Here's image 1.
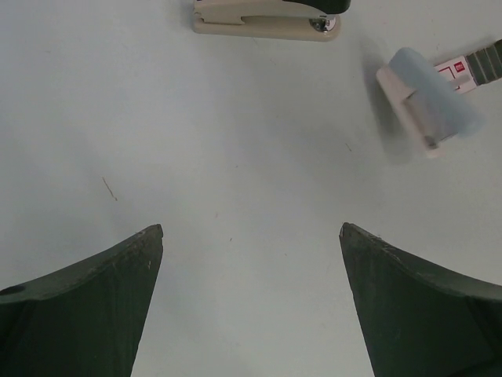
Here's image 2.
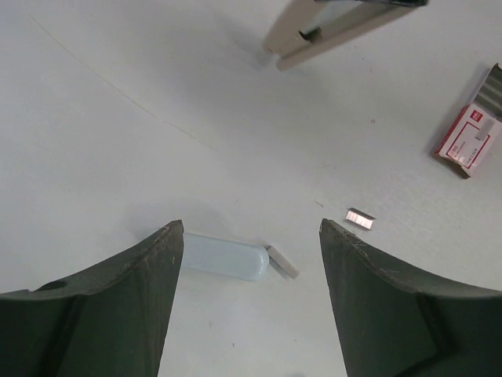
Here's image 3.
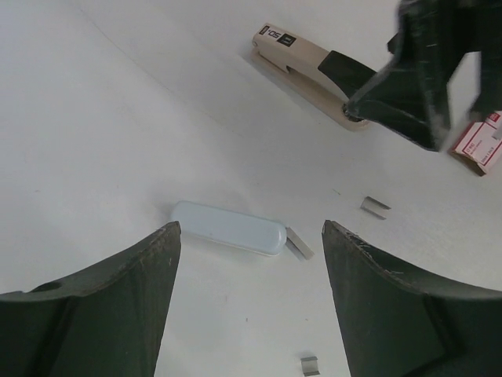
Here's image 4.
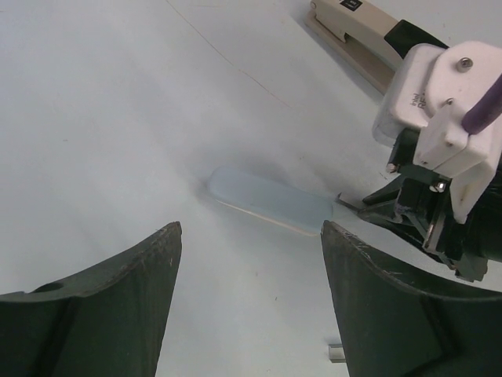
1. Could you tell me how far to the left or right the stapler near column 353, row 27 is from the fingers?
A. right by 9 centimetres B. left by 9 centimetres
A
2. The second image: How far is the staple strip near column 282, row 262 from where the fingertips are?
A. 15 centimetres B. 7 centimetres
A
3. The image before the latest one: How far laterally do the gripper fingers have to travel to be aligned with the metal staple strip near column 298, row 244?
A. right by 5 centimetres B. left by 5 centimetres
A
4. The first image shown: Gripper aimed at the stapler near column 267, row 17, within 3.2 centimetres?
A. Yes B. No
A
